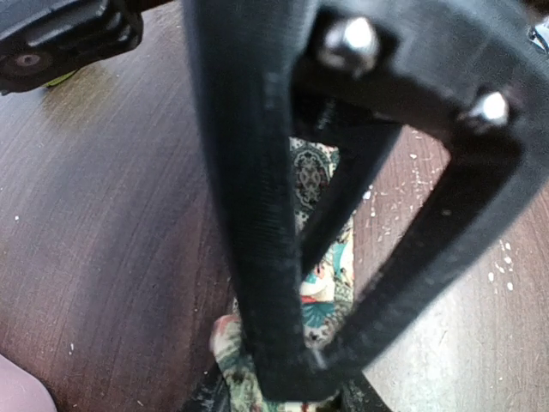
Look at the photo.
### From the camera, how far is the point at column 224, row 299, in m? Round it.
About 0.12 m

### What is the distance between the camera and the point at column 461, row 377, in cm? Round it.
About 9 cm

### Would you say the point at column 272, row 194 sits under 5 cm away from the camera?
Yes

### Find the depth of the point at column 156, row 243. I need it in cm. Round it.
About 13 cm

